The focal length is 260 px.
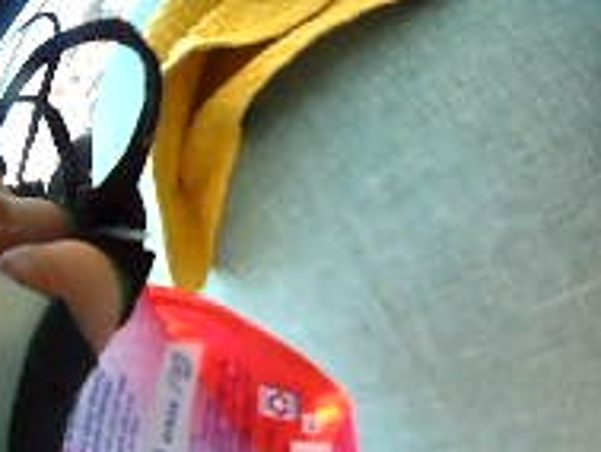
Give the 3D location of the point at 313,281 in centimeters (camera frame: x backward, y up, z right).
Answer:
(-13.6, -2.9, 0.6)

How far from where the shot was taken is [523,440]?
0.071 m

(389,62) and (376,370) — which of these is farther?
(376,370)

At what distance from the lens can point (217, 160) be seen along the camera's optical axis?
0.154 m

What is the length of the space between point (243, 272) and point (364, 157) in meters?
0.104

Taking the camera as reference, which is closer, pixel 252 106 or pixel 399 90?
pixel 399 90

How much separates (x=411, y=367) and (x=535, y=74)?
0.492ft

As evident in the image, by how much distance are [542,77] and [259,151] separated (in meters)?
0.145

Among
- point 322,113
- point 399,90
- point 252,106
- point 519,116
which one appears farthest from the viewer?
point 252,106

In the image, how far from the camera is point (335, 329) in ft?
0.435

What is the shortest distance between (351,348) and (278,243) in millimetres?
71

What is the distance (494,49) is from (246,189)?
14.8 cm

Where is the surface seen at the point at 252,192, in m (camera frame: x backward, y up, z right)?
(-0.153, 0.020, -0.028)

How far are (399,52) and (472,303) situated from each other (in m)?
0.117

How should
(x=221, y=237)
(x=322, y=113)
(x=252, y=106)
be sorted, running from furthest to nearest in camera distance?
1. (x=221, y=237)
2. (x=252, y=106)
3. (x=322, y=113)

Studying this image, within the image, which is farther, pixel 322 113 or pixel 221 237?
pixel 221 237

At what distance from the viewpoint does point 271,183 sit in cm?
14.4

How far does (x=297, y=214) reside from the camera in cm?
13.6

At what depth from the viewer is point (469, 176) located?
0.287 ft

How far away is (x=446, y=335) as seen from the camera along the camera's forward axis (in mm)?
98

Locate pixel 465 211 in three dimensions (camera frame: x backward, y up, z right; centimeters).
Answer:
(-9.0, 0.7, 6.5)

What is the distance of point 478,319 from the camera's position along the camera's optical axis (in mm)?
89

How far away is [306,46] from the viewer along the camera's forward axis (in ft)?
0.398
